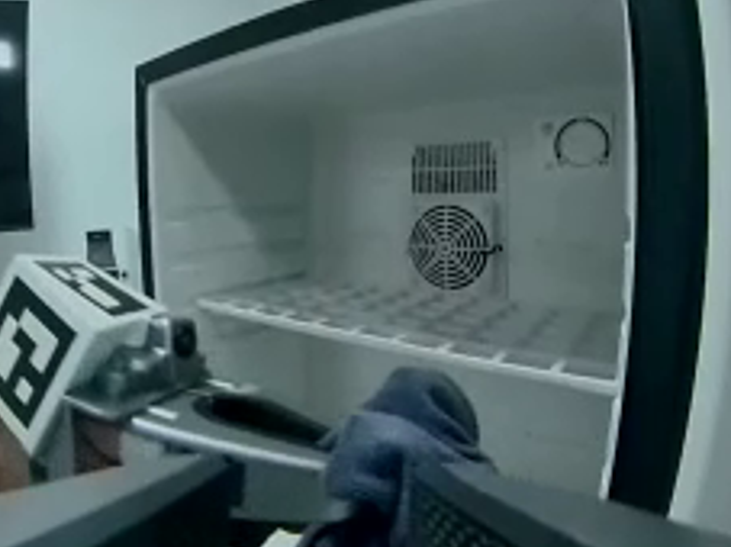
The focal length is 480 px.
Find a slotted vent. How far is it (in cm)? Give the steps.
Location: (446, 168)
Endpoints: (413, 168), (497, 168)
Apparent size = 497 − 413 = 84 px
True size ≈ 8.2 cm
Distance from the camera = focal length × true size / apparent size = 480 × 8.2 / 84 = 46.9 cm
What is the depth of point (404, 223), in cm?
49.1
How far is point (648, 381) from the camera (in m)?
0.14
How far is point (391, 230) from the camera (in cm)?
50.2
